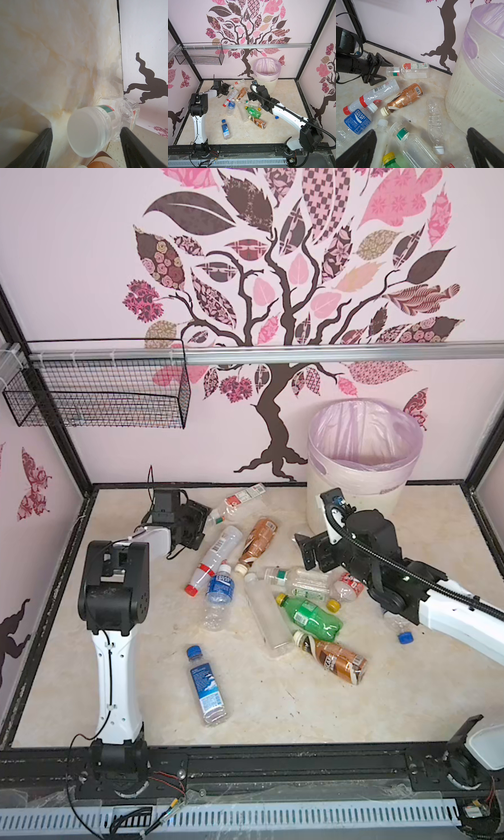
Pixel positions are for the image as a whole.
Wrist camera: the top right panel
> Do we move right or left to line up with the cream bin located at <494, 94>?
right
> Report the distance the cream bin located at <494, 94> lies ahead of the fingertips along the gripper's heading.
about 7.5 cm
